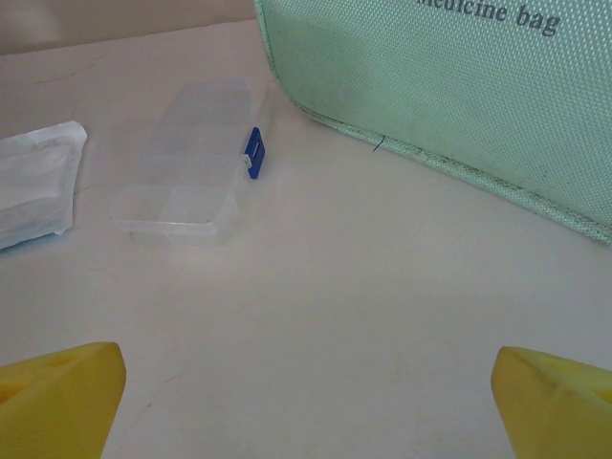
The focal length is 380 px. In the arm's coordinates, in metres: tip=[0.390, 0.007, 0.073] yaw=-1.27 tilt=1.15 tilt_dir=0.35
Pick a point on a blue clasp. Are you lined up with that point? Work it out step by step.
Blue clasp: pixel (255, 154)
Going straight down, the gripper lands at: (326, 418)
Error right in the picture ≈ -0.036 m
Error up in the picture ≈ 0.140 m
Picture right, in the arm's axes = (cos(yaw), sin(yaw)) = (cos(-1.27), sin(-1.27)) = (0.296, -0.955)
Picture up, in the arm's axes = (-sin(yaw), cos(yaw)) = (0.955, 0.296)
Move = error right · picture right + error up · picture up = -0.036 · (0.296, -0.955) + 0.140 · (0.955, 0.296) = (0.123, 0.076) m
Target = tip + move = (0.390, 0.007) + (0.123, 0.076) = (0.513, 0.083) m
Distance to move = √(0.123² + 0.076²) = 0.145 m
Lined up (within 0.02 m)? 0.145 ≥ 0.02, so no
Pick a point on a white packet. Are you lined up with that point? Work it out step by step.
White packet: pixel (33, 183)
Going straight down, the gripper lands at: (326, 418)
Error right in the picture ≈ -0.186 m
Error up in the picture ≈ 0.142 m
Picture right, in the arm's axes = (cos(yaw), sin(yaw)) = (cos(-1.27), sin(-1.27)) = (0.296, -0.955)
Picture up, in the arm's axes = (-sin(yaw), cos(yaw)) = (0.955, 0.296)
Move = error right · picture right + error up · picture up = -0.186 · (0.296, -0.955) + 0.142 · (0.955, 0.296) = (0.081, 0.220) m
Target = tip + move = (0.390, 0.007) + (0.081, 0.220) = (0.471, 0.227) m
Distance to move = √(0.081² + 0.220²) = 0.234 m
Lined up (within 0.02 m)? 0.234 ≥ 0.02, so no
